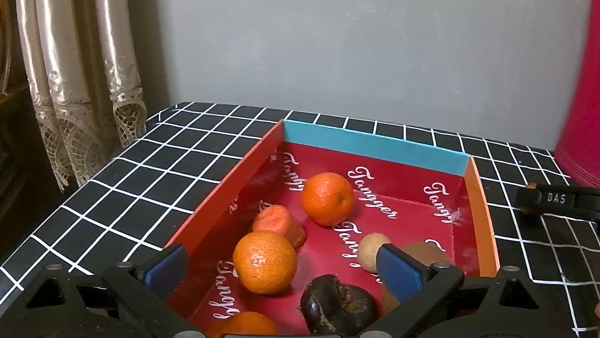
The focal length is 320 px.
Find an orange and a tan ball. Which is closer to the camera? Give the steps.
Orange: at (265, 259), depth: about 17.5 cm
Tan ball: at (366, 253), depth: about 19.9 cm
Compare the depths: 17.5 < 19.9
Closer to the camera: orange
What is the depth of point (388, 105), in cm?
43.4
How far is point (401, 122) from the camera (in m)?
0.439
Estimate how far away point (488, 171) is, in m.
0.309
